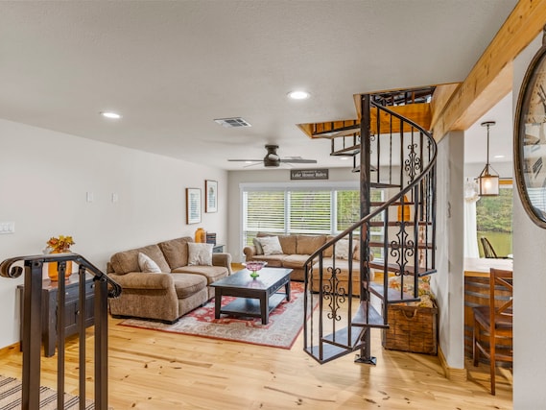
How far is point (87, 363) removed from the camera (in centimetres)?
312

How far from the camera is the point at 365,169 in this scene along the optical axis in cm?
268

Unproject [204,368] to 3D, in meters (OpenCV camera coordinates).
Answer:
(-0.63, 1.52, 3.00)

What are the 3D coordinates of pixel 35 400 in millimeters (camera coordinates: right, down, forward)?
(-1028, 847, 1415)

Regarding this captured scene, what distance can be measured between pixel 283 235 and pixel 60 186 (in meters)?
4.55

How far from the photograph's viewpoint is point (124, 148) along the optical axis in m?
4.79

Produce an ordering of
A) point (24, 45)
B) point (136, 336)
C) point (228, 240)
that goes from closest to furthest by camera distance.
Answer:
1. point (24, 45)
2. point (136, 336)
3. point (228, 240)

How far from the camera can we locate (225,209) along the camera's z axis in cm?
784

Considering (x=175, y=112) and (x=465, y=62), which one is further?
(x=175, y=112)

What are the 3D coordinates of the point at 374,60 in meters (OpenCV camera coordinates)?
(0.61, -0.86, 1.88)

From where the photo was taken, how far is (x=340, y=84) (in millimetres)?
2279

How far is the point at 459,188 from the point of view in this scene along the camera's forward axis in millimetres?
2638

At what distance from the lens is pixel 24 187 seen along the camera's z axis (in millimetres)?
3452

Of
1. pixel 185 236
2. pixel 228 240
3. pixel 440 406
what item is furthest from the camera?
pixel 228 240

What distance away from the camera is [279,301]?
15.5ft

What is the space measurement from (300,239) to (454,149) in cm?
448

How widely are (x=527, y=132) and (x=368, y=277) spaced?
1.87 meters

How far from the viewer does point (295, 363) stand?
10.1 ft

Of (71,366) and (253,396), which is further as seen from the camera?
(71,366)

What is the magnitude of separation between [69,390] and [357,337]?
95.9 inches

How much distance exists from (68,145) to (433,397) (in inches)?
182

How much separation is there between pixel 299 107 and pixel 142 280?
2891mm

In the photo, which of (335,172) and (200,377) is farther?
(335,172)
